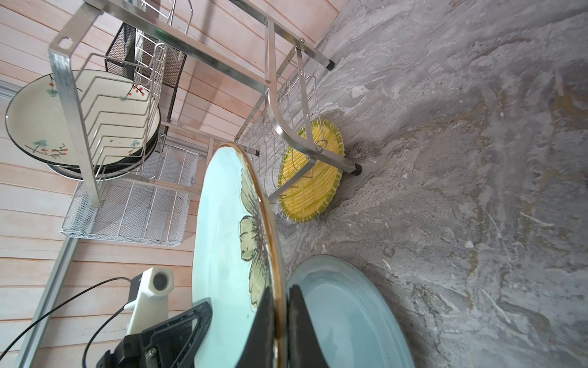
Estimate the camera's range to the surface at <348, 356>.
1. 14.0 centimeters
2. 24.4 centimeters
3. 8.1 centimeters
4. 4.6 centimeters
2
Estimate the camera's range to the surface at <416, 51>.
1. 4.1 centimeters
2. 14.2 centimeters
3. 7.7 centimeters
4. 26.5 centimeters
4
Estimate the camera's range to the surface at <303, 196>.
1. 68.3 centimeters
2. 38.1 centimeters
2
Estimate the camera's range to the surface at <191, 99>.
1. 278.1 centimeters
2. 139.9 centimeters
3. 70.4 centimeters
4. 35.4 centimeters
3
Estimate the camera's range to the surface at <348, 240>.
1. 134.9 centimeters
2. 28.9 centimeters
3. 80.7 centimeters
4. 48.3 centimeters
2
Estimate the camera's range to the surface at <397, 124>.
1. 45.2 centimeters
2. 15.5 centimeters
3. 26.5 centimeters
4. 9.1 centimeters
3
depth of the surface at <399, 332>
1. 3.8 centimeters
2. 19.1 centimeters
3. 6.5 centimeters
4. 11.2 centimeters
2
Judging from the image, how far is the surface at <348, 240> from the surface at <397, 124>?
1. 27.7 centimeters
2. 9.0 centimeters
3. 15.8 centimeters
3
